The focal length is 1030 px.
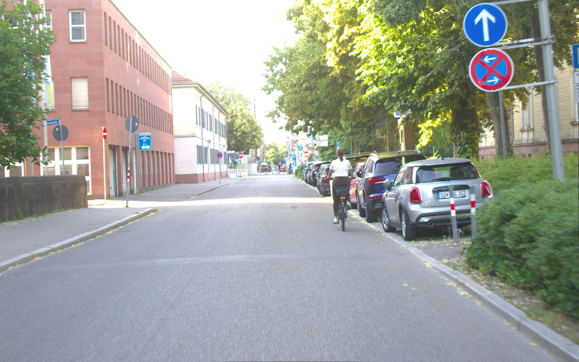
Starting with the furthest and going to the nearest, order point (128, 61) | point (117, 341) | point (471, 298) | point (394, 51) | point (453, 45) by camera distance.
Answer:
point (128, 61) > point (394, 51) > point (453, 45) > point (471, 298) > point (117, 341)

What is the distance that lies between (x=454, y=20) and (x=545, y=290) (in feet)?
83.8

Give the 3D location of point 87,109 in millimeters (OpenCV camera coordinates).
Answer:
(-8950, -2994, 46269)

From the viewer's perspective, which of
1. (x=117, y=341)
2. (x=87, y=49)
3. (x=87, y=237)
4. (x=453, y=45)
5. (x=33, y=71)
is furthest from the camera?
(x=87, y=49)

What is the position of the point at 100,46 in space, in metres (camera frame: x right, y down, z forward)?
(-8.37, -5.78, 46.18)

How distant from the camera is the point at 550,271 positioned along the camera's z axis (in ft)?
33.7

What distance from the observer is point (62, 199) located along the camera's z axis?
31.8 metres

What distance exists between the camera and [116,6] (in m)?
47.7

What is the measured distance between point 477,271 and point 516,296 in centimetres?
225

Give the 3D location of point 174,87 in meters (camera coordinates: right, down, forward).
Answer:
(-8.36, -6.59, 76.29)

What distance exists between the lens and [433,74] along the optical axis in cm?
3393

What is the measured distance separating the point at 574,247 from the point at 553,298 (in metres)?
0.95

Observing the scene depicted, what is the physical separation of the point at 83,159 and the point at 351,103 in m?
13.7

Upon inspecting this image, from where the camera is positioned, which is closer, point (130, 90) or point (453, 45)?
point (453, 45)

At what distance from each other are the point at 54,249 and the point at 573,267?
12.4m

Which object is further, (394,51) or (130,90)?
(130,90)

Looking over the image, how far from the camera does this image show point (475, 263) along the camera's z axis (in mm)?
13220

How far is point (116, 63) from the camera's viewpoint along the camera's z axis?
4723 cm

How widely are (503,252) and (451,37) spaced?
21.7m

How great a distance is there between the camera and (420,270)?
14309mm

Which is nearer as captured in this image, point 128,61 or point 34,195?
point 34,195

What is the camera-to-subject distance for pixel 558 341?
27.3 ft

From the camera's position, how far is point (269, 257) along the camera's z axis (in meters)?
16.3
